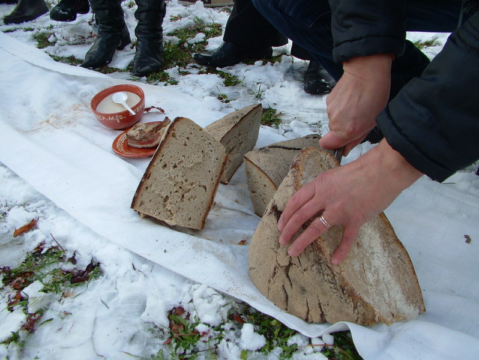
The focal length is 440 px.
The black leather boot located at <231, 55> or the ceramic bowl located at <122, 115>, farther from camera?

The black leather boot.

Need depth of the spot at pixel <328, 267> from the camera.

62.5 centimeters.

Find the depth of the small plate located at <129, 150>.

100.3 centimeters.

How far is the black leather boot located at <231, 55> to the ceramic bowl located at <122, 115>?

51.0 centimeters.

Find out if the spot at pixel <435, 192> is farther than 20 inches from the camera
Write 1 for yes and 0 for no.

1

